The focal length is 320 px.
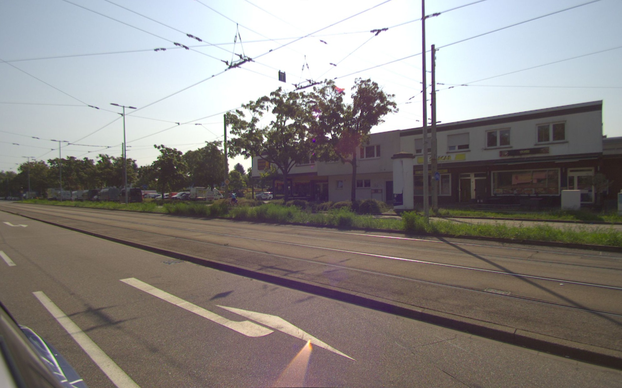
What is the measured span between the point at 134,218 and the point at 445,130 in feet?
82.5

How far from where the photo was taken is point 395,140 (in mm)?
30192

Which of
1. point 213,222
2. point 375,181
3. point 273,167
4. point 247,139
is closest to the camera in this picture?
point 213,222

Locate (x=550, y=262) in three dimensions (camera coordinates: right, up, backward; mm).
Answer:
(5141, -1416, -6793)

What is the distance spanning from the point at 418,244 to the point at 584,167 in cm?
2166

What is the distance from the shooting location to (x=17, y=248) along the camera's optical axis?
32.6 feet

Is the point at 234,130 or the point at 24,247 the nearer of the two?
the point at 24,247

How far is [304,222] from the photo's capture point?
14.8m

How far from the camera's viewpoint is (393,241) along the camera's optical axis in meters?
9.89

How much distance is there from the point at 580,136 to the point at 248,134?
87.0 feet

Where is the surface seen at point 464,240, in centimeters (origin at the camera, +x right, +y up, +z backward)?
(484, -141, -991)

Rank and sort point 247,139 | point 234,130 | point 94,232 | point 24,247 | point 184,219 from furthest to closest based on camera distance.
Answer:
point 234,130
point 247,139
point 184,219
point 94,232
point 24,247

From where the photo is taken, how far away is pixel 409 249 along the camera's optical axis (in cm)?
836

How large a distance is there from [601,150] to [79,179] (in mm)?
89671

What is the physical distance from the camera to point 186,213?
2172cm

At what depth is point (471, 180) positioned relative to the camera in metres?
28.5

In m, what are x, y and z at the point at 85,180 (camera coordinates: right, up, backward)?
(-46.10, 2.44, -67.54)

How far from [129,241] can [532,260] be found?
37.7ft

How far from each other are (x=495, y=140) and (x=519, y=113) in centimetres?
757

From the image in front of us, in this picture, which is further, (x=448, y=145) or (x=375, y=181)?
(x=375, y=181)

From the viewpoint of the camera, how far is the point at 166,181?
159 ft

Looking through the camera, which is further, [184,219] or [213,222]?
[184,219]

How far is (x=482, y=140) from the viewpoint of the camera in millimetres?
25382
